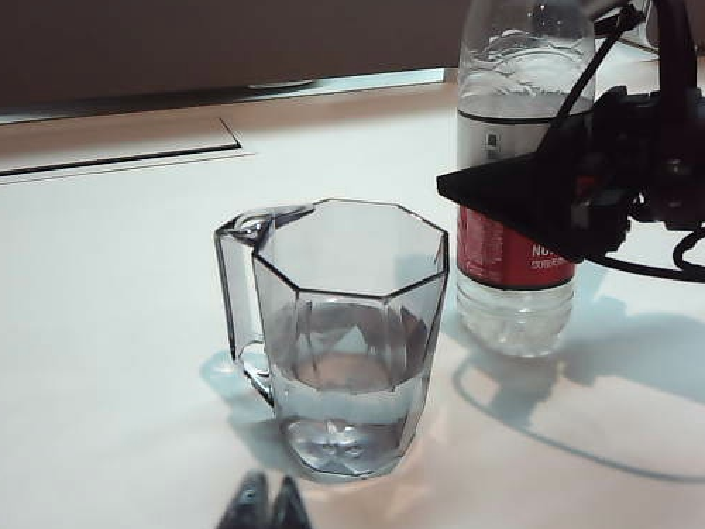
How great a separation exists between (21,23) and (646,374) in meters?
0.59

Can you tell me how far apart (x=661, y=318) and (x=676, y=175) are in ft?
0.50

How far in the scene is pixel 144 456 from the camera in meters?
0.29

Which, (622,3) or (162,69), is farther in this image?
(162,69)

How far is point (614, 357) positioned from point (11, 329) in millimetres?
343

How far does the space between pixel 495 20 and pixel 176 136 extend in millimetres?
417

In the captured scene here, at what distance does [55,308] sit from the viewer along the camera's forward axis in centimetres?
38.6

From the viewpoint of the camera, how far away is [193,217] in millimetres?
489

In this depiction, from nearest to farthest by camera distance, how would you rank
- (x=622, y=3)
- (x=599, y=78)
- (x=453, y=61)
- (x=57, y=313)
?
(x=622, y=3) < (x=57, y=313) < (x=453, y=61) < (x=599, y=78)

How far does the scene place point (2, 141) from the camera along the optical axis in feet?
1.97

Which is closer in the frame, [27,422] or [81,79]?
[27,422]

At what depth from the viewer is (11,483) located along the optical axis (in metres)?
0.28

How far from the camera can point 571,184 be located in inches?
11.42

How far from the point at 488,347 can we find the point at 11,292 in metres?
0.29

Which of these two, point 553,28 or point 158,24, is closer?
point 553,28

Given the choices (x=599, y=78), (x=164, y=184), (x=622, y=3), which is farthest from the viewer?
(x=599, y=78)

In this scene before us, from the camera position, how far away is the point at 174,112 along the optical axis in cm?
69.0

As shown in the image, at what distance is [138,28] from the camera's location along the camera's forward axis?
24.70 inches

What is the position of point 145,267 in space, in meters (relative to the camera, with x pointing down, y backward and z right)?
(0.002, -0.428, -0.139)

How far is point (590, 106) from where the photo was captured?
0.29 metres

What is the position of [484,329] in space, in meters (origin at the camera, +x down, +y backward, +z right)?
(0.036, -0.361, 0.073)

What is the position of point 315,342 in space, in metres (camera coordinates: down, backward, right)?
(0.029, -0.243, -0.014)

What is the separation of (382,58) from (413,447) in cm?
55.5
